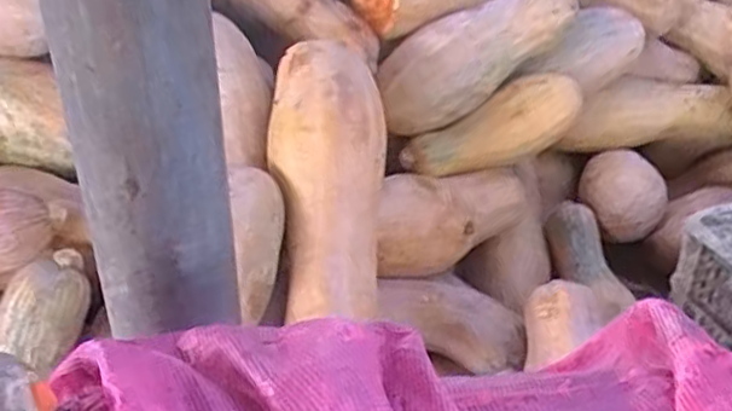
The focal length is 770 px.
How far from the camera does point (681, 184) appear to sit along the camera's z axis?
132.0 cm

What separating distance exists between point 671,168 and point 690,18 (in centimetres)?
24.7

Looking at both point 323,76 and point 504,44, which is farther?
point 504,44

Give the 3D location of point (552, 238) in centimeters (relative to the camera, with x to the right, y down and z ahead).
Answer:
(27.2, 4.8, 111.7)

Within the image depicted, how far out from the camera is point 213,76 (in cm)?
28.6

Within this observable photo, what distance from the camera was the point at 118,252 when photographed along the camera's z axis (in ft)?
1.005

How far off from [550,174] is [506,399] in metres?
1.034

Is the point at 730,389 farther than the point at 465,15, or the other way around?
the point at 465,15

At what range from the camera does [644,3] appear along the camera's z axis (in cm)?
118.5

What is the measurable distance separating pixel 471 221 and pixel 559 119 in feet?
0.677

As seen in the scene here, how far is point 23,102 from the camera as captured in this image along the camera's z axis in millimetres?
835

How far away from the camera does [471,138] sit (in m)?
1.014

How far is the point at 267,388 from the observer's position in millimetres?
226

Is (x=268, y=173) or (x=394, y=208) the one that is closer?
(x=268, y=173)

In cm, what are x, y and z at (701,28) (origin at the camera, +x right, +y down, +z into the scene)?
(53.6, -28.3, 122.9)

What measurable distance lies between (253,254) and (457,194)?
347 mm

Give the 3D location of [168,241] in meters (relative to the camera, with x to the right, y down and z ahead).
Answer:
(-0.078, 0.014, 0.305)

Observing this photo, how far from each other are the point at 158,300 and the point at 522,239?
0.827 metres

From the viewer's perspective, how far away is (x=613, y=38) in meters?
1.124

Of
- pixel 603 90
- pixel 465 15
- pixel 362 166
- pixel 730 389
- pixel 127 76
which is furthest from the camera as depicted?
pixel 603 90

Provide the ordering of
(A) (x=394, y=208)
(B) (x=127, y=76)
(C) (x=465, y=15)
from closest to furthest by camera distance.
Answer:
(B) (x=127, y=76) → (A) (x=394, y=208) → (C) (x=465, y=15)

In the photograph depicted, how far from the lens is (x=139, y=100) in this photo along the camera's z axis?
0.894 ft

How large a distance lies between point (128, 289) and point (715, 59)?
1.171m
